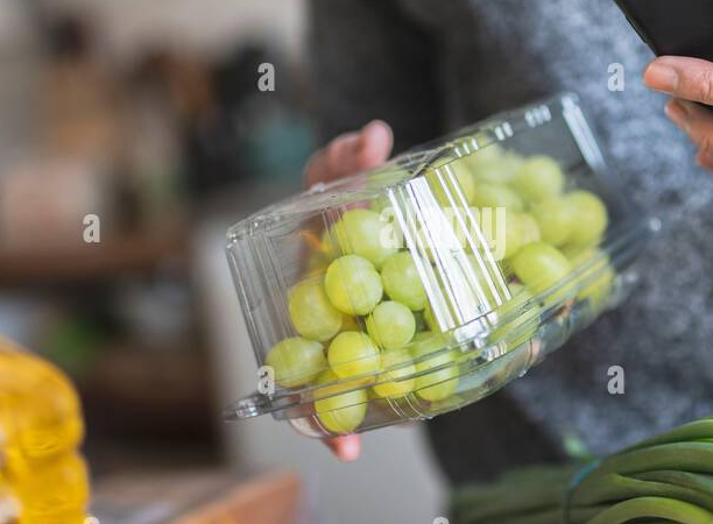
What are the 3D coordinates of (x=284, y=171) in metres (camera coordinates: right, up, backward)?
(-0.16, 0.20, -2.59)

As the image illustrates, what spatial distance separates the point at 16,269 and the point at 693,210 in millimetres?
2203

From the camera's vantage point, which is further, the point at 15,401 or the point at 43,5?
the point at 43,5

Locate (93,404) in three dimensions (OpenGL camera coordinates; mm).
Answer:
(-611, -334, -2682)

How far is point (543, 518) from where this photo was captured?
58 cm

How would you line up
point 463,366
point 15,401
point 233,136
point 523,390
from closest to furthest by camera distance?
point 463,366 → point 15,401 → point 523,390 → point 233,136

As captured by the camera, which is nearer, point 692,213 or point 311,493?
point 692,213

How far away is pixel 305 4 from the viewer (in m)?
1.03

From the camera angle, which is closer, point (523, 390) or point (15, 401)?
point (15, 401)

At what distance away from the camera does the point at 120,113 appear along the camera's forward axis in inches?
116

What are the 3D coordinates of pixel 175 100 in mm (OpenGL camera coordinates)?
(-446, 399, -2846)

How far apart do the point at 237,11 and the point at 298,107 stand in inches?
13.6

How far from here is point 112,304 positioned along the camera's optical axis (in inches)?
111

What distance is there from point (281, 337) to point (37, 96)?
9.23 feet

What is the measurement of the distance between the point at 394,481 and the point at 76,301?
1.26 m

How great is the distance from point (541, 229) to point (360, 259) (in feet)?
0.34

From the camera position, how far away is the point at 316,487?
1.16m

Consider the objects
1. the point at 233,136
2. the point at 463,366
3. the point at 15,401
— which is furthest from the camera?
the point at 233,136

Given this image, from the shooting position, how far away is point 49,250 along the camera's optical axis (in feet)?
8.89

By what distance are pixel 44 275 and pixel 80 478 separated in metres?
2.08

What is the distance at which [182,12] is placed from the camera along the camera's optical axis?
2929 mm

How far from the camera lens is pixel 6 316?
289 centimetres

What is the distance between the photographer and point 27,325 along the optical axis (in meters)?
2.93
